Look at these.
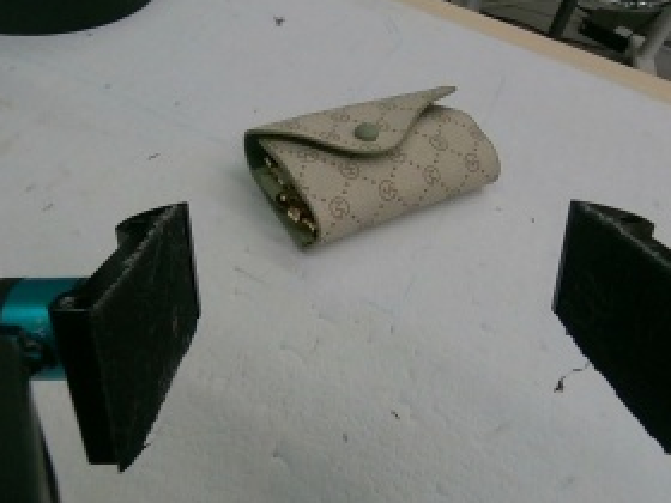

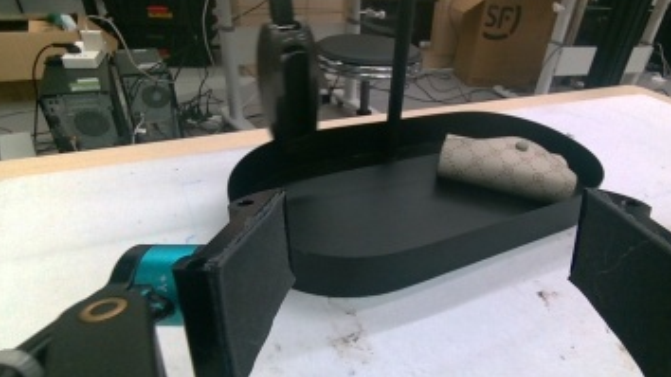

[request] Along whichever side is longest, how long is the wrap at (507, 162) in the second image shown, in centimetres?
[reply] Looks like 10.7 cm.
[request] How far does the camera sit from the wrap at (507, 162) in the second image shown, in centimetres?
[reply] That's 32.0 cm.
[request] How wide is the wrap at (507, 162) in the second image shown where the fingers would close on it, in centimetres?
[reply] The wrap at (507, 162) in the second image shown: about 4.4 cm.
